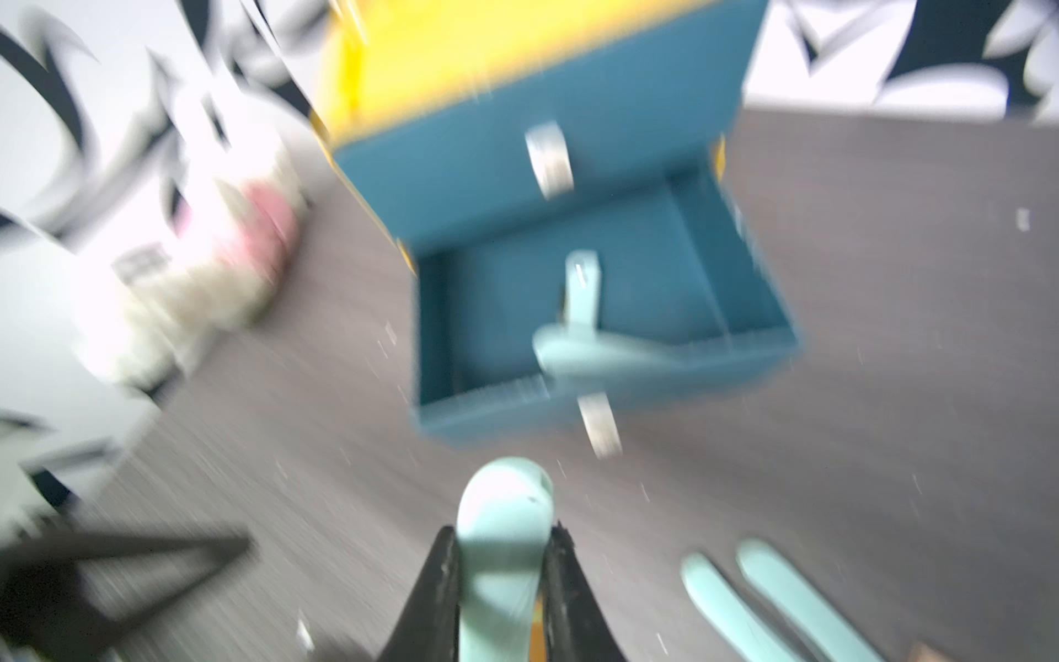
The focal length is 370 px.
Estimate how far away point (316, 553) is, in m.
0.324
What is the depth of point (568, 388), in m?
0.171
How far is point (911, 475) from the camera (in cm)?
23.7
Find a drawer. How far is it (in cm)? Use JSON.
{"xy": [641, 102], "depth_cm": 16.0}
